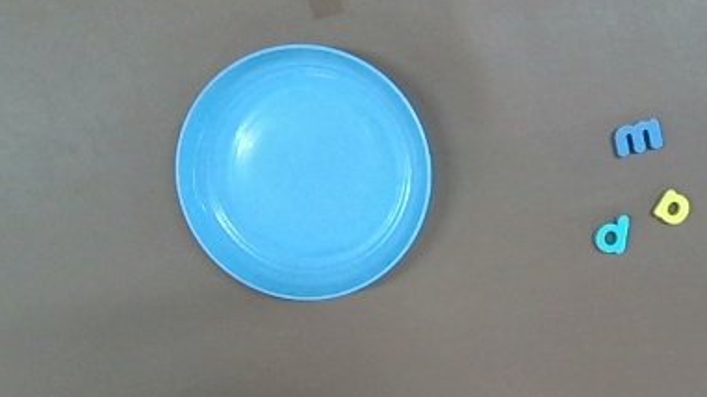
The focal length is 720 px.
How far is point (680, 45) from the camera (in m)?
0.568
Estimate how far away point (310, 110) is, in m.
0.563
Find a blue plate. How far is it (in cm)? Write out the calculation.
Pixel: (301, 153)
Endpoints: (303, 45), (303, 299)
Size in the image = 299 - 45 = 254 px
True size ~ 19.8 cm
Distance = focal length * true size / size in the image = 720 * 19.8 / 254 = 56.1 cm
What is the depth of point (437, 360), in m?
0.604
